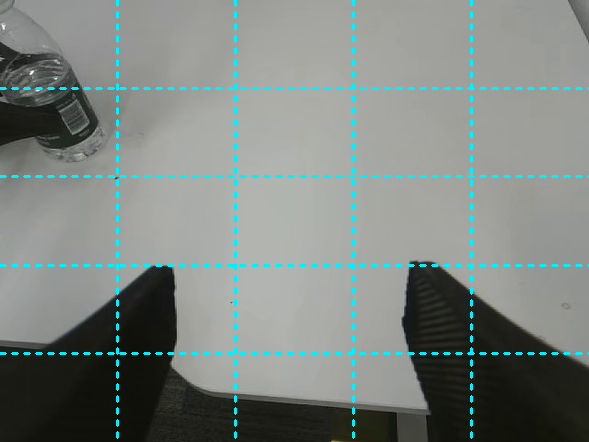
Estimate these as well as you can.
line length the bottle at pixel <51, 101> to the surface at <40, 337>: 7.8 in
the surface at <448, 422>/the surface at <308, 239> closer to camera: The surface at <448, 422>
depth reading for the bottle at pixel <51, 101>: 15.6 in
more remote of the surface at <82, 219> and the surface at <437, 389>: The surface at <82, 219>
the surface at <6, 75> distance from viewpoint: 14.7 in
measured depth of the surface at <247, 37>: 22.5 in
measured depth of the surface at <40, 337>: 13.9 in
